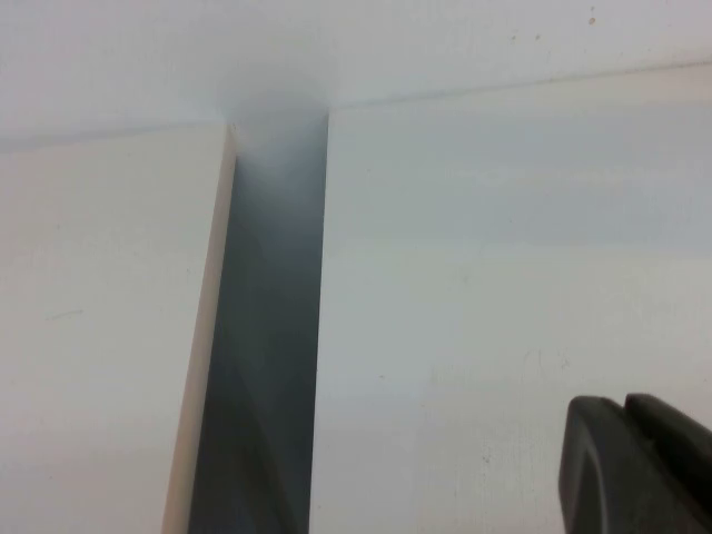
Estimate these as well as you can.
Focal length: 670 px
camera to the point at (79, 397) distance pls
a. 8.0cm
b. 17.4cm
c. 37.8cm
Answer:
c. 37.8cm
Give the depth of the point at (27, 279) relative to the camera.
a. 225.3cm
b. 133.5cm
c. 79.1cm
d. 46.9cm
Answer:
d. 46.9cm
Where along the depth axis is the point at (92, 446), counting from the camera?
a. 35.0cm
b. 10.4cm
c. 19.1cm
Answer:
a. 35.0cm
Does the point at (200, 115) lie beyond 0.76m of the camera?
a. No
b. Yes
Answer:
a. No
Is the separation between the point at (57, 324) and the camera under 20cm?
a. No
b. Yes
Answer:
a. No
